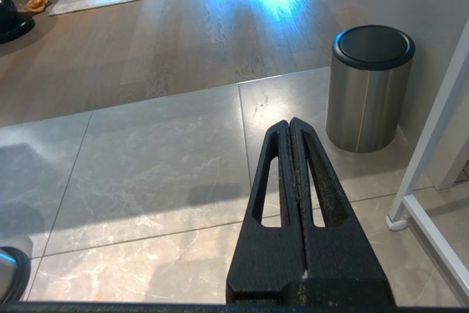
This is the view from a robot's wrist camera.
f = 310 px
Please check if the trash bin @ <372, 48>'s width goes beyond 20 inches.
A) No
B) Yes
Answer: A
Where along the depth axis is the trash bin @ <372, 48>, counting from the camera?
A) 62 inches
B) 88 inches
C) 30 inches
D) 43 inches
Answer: C
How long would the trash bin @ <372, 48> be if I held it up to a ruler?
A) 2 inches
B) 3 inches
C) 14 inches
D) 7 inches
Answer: C
